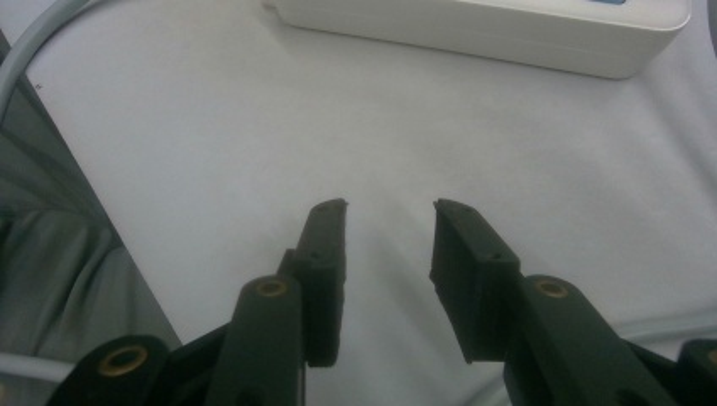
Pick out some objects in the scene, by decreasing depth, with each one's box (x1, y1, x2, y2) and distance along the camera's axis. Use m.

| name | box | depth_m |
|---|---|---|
| dark green fabric | [0, 81, 179, 406] | 0.198 |
| white power strip | [272, 0, 692, 80] | 0.139 |

